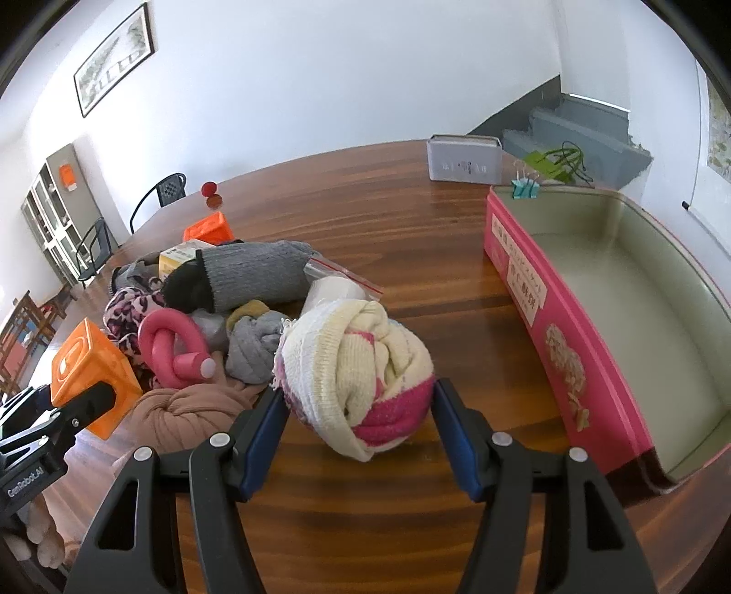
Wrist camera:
Prompt: Looking at this photo, what's the depth of the rolled sock at (360, 374)?
Response: 9.3cm

Prompt: Any idea how far the rolled sock at (360, 374) is from the point at (332, 161)?
Response: 56.1cm

Prompt: What's the depth of the point at (223, 377) in this frame?
Response: 14.8cm

Prompt: Of the two, the pink tin at (570, 338) and the point at (332, 161), which one is farther back?
Response: the point at (332, 161)

Prompt: Where along the depth axis is the point at (228, 325), counting from the camera?
Response: 16.7cm

Prompt: How far is the point at (270, 214) from where the picture was taken?
Response: 37.7cm

Prompt: Which has more distance from the camera: the point at (469, 350) or the point at (261, 216)?
Response: the point at (261, 216)

